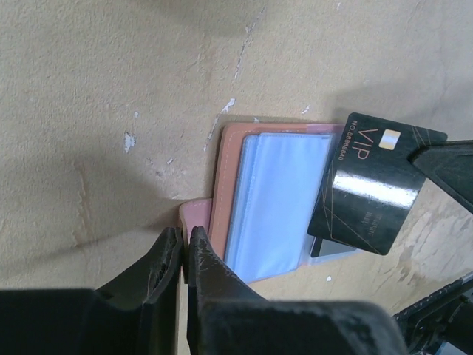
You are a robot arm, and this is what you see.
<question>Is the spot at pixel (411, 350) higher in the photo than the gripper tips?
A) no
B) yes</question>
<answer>A</answer>
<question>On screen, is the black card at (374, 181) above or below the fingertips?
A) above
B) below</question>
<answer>A</answer>
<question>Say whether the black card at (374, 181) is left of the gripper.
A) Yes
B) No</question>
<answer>B</answer>
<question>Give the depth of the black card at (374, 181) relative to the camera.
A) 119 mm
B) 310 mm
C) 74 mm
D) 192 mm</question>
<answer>D</answer>
